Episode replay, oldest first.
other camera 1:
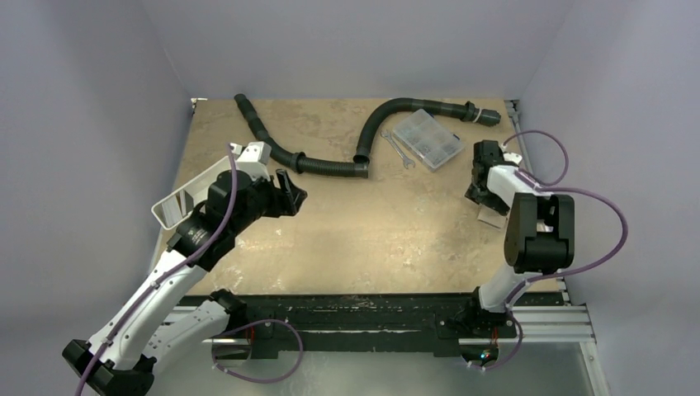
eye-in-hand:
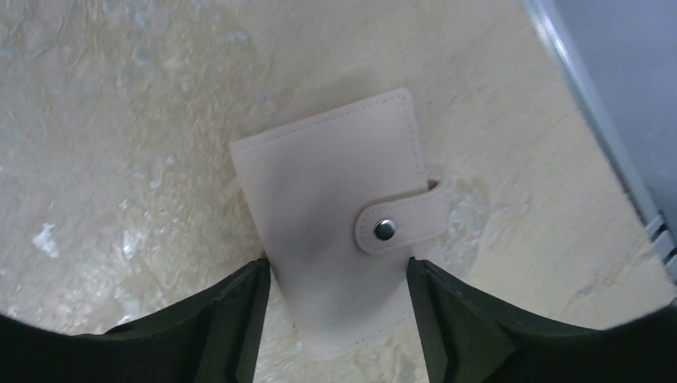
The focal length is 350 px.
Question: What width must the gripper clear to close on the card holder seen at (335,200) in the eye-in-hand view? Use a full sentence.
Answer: The span of the card holder seen at (335,200) in the eye-in-hand view from edge to edge is 91 mm.

